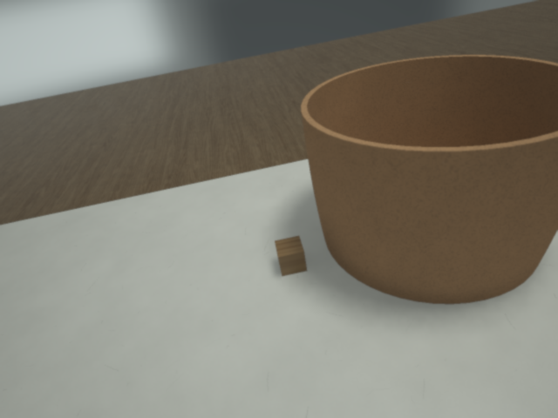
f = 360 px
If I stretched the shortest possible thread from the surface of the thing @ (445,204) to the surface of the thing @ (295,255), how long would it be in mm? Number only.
20
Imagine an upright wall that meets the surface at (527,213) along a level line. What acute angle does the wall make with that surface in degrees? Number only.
2
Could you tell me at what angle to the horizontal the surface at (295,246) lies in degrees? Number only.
0
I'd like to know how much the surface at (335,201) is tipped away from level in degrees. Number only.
87
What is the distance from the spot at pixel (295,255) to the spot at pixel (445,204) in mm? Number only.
122
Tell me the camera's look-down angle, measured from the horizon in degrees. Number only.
34
